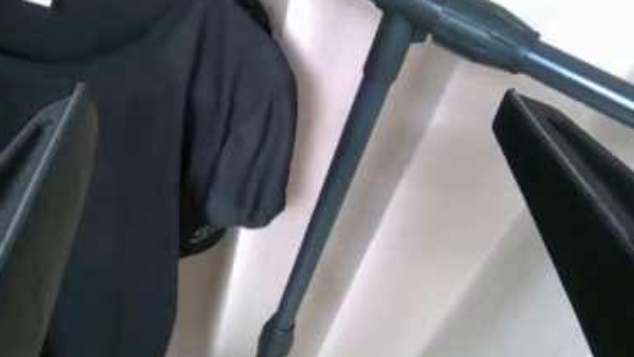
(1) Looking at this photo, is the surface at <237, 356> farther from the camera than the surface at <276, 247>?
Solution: yes
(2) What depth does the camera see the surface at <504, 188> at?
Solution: 593 millimeters
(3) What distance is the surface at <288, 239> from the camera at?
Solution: 845 millimeters
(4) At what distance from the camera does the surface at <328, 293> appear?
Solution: 786 millimeters
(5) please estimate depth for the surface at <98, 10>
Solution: 483 millimeters
